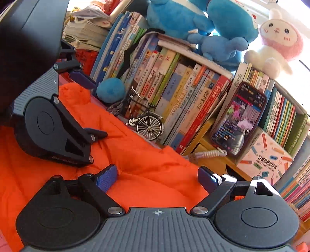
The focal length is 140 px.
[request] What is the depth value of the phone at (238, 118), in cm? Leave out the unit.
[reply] 27.8
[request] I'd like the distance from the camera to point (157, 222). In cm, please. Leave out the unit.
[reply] 5.0
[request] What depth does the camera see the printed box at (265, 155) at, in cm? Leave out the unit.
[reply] 23.7
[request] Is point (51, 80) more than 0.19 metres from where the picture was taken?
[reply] no
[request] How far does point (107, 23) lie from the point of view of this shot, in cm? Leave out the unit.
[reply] 32.0
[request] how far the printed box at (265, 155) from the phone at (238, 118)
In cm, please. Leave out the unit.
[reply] 10.0
